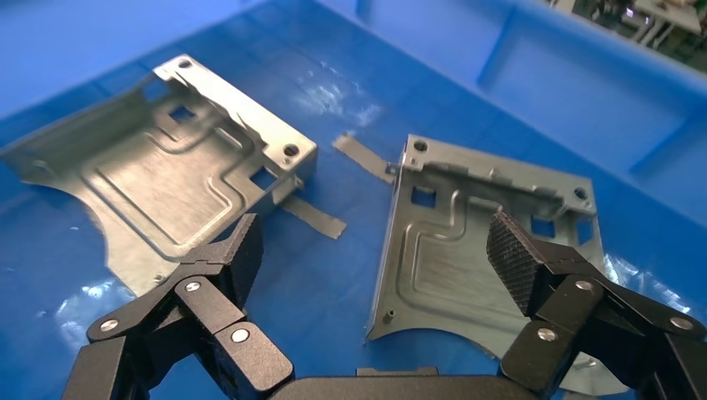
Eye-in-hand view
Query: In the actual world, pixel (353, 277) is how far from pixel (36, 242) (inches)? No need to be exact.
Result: Around 7 inches, point to point.
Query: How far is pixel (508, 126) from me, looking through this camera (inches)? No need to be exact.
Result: It's about 10 inches away.
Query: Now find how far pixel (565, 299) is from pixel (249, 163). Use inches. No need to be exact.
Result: It comes to 7 inches.
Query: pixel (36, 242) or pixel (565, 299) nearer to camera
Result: Pixel (565, 299) is nearer.
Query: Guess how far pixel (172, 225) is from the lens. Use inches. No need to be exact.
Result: I'd estimate 8 inches.
